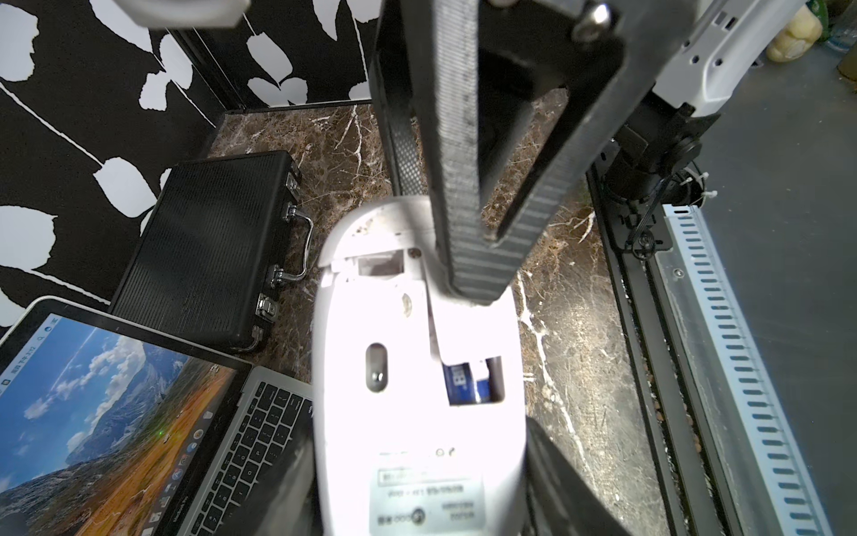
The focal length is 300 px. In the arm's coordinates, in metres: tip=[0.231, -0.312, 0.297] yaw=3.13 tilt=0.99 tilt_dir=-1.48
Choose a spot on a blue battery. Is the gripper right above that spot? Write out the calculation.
Blue battery: pixel (465, 389)
Where the gripper would land: (421, 430)
Gap right in the image ≈ 0.015 m
Gap up in the image ≈ 0.008 m
Image right, in the arm's axes = (cos(yaw), sin(yaw)) = (cos(3.13), sin(3.13)) = (-1.000, 0.012)
Image up, in the arm's axes = (-sin(yaw), cos(yaw)) = (-0.012, -1.000)
Move = gap right * image right + gap up * image up = 0.015 * (-1.000, 0.012) + 0.008 * (-0.012, -1.000) = (-0.015, -0.008) m
Goal = tip + move = (0.231, -0.312) + (-0.015, -0.008) = (0.216, -0.320) m
Distance to move = sqrt((-0.015)^2 + (-0.008)^2) = 0.017 m
Lined up (within 0.02 m)? 0.017 < 0.02, so yes
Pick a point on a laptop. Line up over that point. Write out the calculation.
Laptop: pixel (147, 427)
Where the gripper would land: (421, 430)
Gap right in the image ≈ -0.312 m
Gap up in the image ≈ 0.007 m
Image right, in the arm's axes = (cos(yaw), sin(yaw)) = (cos(3.13), sin(3.13)) = (-1.000, 0.012)
Image up, in the arm's axes = (-sin(yaw), cos(yaw)) = (-0.012, -1.000)
Move = gap right * image right + gap up * image up = -0.312 * (-1.000, 0.012) + 0.007 * (-0.012, -1.000) = (0.312, -0.011) m
Goal = tip + move = (0.231, -0.312) + (0.312, -0.011) = (0.543, -0.323) m
Distance to move = sqrt(0.312^2 + (-0.011)^2) = 0.312 m
Already lined up (within 0.02 m)? 0.312 >= 0.02, so no
